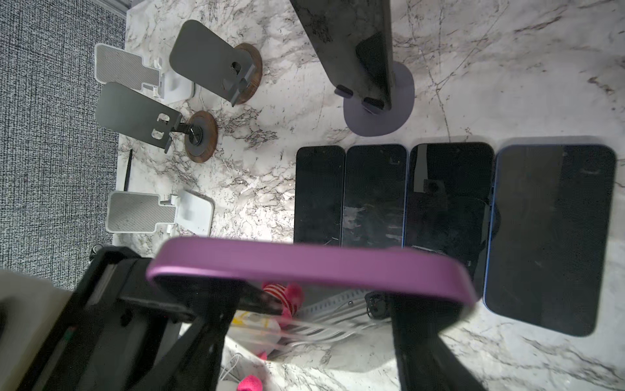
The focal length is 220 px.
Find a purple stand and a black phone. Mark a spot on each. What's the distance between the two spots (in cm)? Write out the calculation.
Purple stand: pixel (368, 124), depth ≈ 26.9 cm
Black phone: pixel (374, 201), depth ≈ 25.5 cm
Gap in the image plane ≈ 8.8 cm
Depth gap = 26.9 − 25.5 = 1.4 cm
Straight-line distance = √(gap in the image plane² + depth gap²) = √(8.8² + 1.4²) = 8.9 cm
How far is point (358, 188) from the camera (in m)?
0.265
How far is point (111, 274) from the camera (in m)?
0.120
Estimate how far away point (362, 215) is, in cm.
26.3
